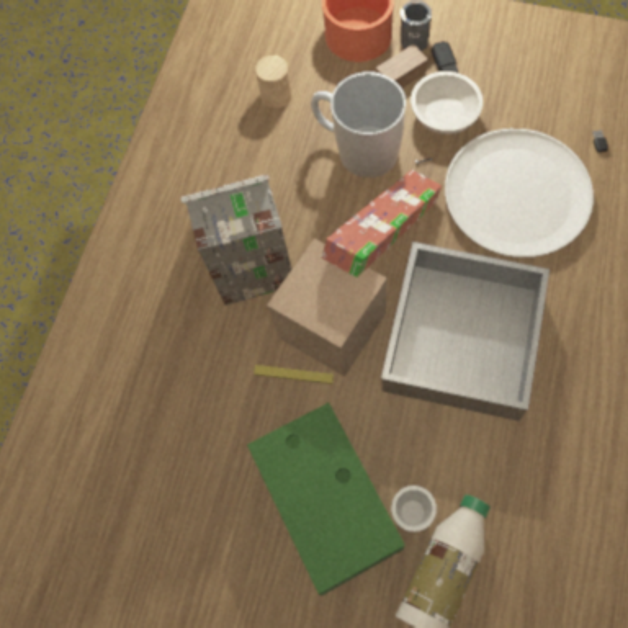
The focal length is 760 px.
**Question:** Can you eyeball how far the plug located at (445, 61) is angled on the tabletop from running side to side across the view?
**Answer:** 76 degrees

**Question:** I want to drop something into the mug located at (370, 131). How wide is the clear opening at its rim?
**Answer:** 84 millimeters

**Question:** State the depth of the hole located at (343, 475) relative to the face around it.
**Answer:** 8 millimeters

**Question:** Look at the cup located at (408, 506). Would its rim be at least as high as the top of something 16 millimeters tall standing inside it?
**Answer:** Yes

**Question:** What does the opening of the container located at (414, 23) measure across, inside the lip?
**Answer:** 33 millimeters

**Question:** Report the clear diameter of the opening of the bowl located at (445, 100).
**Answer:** 82 millimeters

